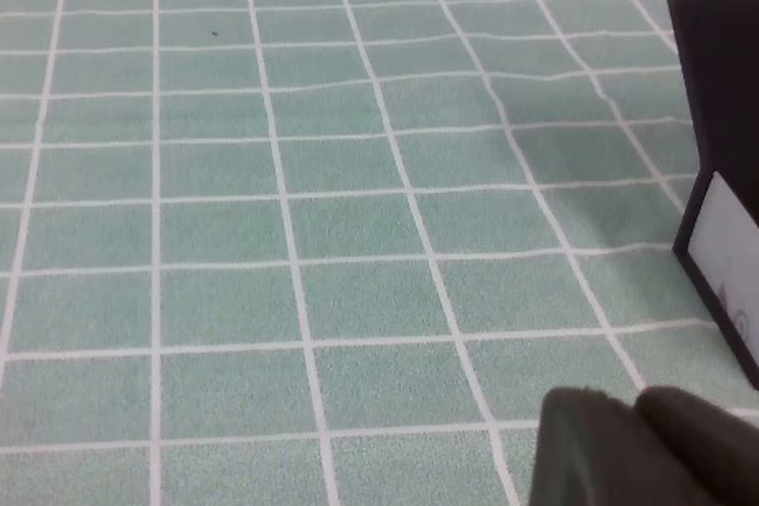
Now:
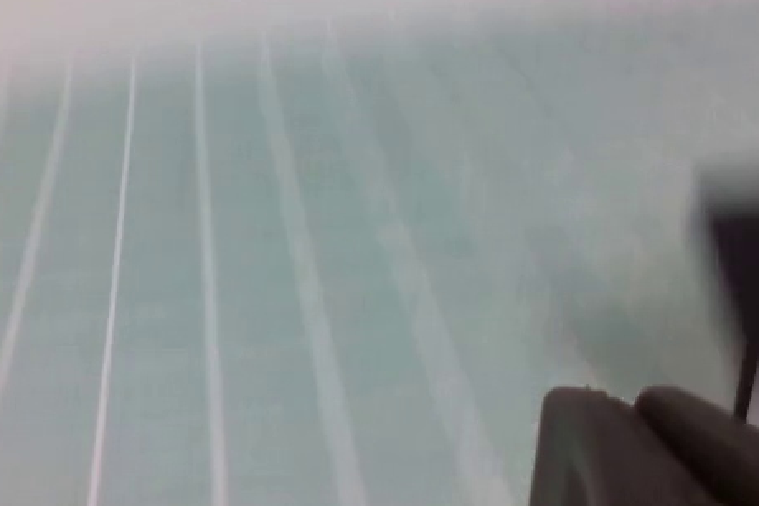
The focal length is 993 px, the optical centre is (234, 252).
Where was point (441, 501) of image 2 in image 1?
[390, 259]
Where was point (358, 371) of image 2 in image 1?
[318, 128]
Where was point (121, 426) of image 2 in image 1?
[63, 160]
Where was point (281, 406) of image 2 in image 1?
[234, 155]
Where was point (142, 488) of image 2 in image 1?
[82, 223]
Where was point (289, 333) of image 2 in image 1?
[249, 84]
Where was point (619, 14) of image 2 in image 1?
out of view
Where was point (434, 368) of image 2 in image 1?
[397, 131]
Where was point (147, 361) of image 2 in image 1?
[95, 99]
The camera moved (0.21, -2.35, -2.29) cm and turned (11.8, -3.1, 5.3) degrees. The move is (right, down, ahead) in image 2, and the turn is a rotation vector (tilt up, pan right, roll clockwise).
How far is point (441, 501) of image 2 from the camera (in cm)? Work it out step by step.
In image 1: (390, 259)
Lens distortion: small
Corrected for the turn = (390, 259) rotated by (-11.8, 3.1, -5.3) degrees = (459, 450)
Shift in y = 450 - 501 = -51 px
Pixels from centre = 450 - 252 = 198 px
Depth = (focal length * move down - pixels from centre * move ahead) / shift = (993 * (-2.35) - 198 * (-2.29)) / (-51) = (-2333.55 - (-453.42)) / (-51) = -1880.13 / (-51) = 36.9 cm
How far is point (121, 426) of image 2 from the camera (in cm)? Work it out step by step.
In image 1: (63, 160)
Lens distortion: small
Corrected for the turn = (63, 160) rotated by (-11.8, 3.1, -5.3) degrees = (119, 379)
Shift in y = 379 - 426 = -47 px
Pixels from centre = 379 - 252 = 127 px
Depth = (focal length * move down - pixels from centre * move ahead) / shift = (993 * (-2.35) - 127 * (-2.29)) / (-47) = (-2333.55 - (-290.83)) / (-47) = -2042.72 / (-47) = 43.5 cm
